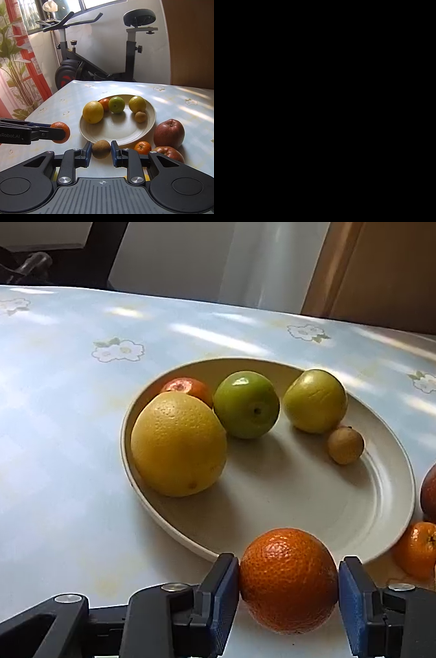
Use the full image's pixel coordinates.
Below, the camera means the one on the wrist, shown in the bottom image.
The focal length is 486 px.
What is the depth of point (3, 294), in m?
0.415
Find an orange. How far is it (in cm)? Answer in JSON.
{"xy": [289, 580], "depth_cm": 14.7}
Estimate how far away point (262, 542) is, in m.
0.157
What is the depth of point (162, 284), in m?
1.099
